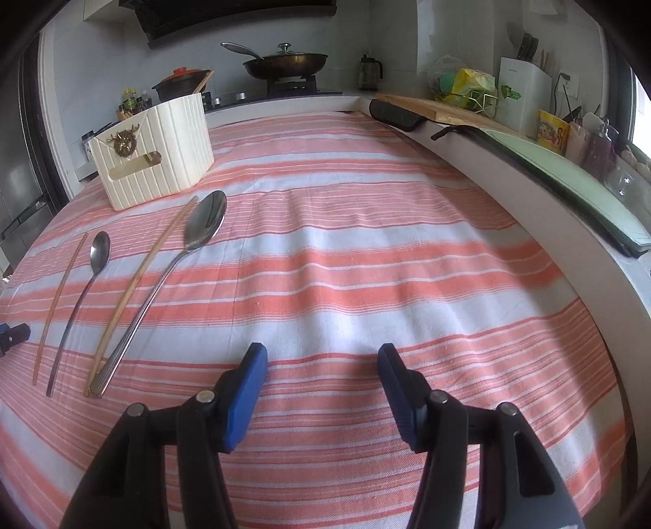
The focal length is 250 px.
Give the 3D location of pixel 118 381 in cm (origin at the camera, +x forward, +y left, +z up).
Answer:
(10.8, 12.7, -6.2)

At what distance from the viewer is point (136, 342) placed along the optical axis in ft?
0.426

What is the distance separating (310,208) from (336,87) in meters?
1.180

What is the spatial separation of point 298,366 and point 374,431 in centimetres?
4.9

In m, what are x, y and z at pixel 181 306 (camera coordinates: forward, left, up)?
(0.151, 0.095, -0.017)

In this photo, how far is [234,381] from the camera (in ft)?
0.278

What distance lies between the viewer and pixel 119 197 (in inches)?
10.10

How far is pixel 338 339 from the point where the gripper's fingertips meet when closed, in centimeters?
1.0

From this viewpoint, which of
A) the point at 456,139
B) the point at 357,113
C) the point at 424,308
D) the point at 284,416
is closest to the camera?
the point at 284,416

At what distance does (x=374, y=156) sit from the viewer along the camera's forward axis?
32.0 centimetres

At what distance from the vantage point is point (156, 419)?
63 millimetres

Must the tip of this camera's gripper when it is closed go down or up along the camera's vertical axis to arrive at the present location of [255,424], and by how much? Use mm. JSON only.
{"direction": "down", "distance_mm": 29}

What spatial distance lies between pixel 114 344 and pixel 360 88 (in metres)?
1.278

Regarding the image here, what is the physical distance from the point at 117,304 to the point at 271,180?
0.683ft

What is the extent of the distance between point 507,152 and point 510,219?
7.2 centimetres

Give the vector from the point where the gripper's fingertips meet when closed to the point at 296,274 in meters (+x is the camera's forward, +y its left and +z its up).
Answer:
(0.035, 0.017, 0.041)

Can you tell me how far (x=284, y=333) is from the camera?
134 millimetres

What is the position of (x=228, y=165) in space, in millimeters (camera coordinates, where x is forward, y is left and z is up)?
(314, 134, 166)

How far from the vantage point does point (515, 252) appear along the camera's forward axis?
0.179 m

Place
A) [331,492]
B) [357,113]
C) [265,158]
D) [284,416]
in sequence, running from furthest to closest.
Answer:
[357,113]
[265,158]
[284,416]
[331,492]

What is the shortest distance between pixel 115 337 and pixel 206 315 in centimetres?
7.8

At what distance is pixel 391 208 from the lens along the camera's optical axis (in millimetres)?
219

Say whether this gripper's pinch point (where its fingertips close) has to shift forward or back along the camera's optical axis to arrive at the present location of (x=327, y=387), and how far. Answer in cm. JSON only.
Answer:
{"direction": "back", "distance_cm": 1.8}

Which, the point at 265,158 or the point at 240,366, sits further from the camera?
the point at 265,158

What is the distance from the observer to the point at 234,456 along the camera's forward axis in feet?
0.285

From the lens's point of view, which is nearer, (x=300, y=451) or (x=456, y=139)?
(x=300, y=451)
